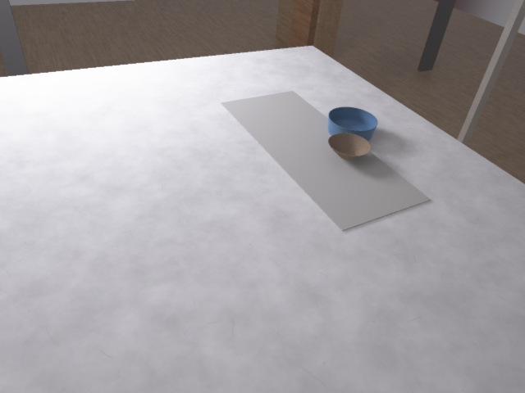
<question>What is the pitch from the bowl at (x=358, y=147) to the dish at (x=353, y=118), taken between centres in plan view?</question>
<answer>approx. 110 millimetres</answer>
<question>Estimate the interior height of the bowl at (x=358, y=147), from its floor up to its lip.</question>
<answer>approx. 27 millimetres</answer>
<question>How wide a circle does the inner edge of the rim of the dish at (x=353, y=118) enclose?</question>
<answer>approx. 113 millimetres</answer>
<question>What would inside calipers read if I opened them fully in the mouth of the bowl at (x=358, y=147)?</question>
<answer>approx. 91 millimetres</answer>
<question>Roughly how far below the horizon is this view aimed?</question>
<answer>approx. 39 deg</answer>
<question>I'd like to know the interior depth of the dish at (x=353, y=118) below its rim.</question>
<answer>approx. 33 millimetres</answer>
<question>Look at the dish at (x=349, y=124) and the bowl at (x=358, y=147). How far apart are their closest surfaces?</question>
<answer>approx. 6 millimetres</answer>
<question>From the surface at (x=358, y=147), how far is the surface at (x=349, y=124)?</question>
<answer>approx. 124 millimetres</answer>
